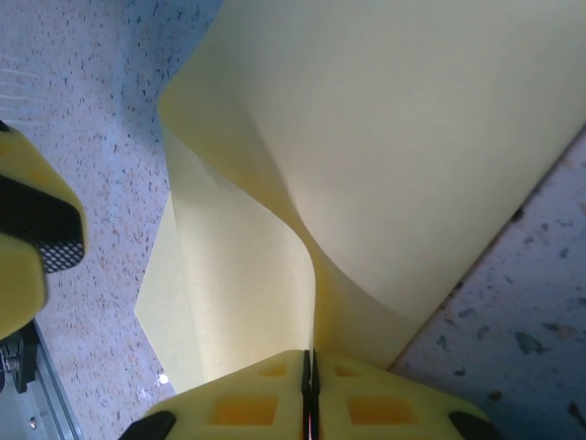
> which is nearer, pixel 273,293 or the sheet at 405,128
the sheet at 405,128
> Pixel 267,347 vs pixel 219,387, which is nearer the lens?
pixel 219,387
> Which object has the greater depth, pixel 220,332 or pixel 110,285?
pixel 110,285
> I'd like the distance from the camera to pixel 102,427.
8.6 inches
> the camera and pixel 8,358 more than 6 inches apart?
yes
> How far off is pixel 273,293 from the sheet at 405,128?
2.2 inches
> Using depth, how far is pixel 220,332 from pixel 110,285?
3.7 inches
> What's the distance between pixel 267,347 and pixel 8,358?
12.2 inches
